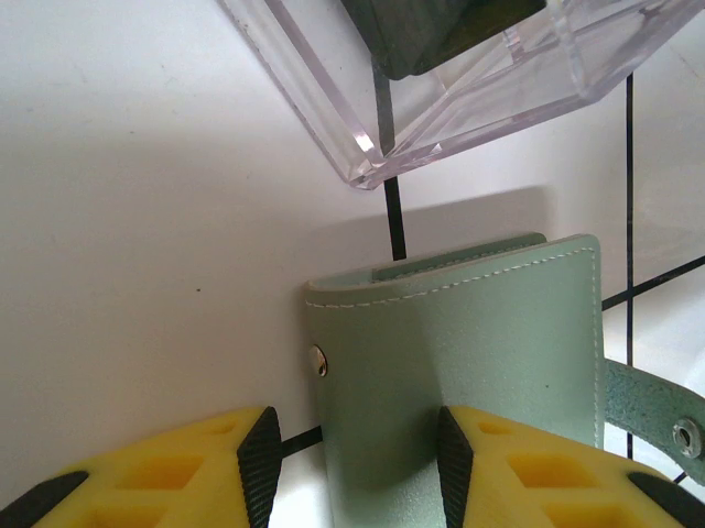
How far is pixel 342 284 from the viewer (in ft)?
0.31

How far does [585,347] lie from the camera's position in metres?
0.11

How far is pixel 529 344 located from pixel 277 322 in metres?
0.06

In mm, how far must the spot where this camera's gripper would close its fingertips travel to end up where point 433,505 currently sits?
25

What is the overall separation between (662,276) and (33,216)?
200 millimetres

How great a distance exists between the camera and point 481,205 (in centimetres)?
11.6

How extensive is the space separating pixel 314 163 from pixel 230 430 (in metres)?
0.06

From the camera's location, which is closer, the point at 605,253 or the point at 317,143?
the point at 317,143

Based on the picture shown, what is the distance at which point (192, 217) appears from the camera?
0.264ft

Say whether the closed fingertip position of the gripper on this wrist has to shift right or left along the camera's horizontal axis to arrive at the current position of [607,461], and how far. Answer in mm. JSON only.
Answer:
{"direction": "right", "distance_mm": 38}

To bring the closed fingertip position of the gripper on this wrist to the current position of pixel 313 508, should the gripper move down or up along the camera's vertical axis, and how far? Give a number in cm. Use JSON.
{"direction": "down", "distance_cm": 2.3}

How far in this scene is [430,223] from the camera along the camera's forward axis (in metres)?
0.11

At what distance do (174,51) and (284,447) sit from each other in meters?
0.08

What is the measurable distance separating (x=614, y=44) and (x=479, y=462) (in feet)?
0.22

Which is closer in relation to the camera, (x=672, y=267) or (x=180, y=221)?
(x=180, y=221)

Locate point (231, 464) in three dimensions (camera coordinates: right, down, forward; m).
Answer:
(-0.018, 0.030, 0.065)

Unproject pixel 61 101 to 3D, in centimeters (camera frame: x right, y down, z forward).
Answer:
(-4.6, -2.6, 6.9)

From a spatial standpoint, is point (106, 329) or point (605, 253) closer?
point (106, 329)

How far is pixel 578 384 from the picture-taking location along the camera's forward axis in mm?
112

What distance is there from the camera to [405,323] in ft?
0.28

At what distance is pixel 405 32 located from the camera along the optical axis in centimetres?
8.3

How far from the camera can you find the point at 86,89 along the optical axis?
0.07 meters

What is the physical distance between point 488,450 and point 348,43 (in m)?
0.08

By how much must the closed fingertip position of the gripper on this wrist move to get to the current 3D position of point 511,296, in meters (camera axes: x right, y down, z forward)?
(0.035, -0.028, 0.003)

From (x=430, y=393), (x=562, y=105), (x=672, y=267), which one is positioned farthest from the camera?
(x=672, y=267)

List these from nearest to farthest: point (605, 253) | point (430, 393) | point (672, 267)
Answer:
point (430, 393) < point (605, 253) < point (672, 267)

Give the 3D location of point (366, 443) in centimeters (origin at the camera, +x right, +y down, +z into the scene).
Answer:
(0.3, 3.6, 8.9)
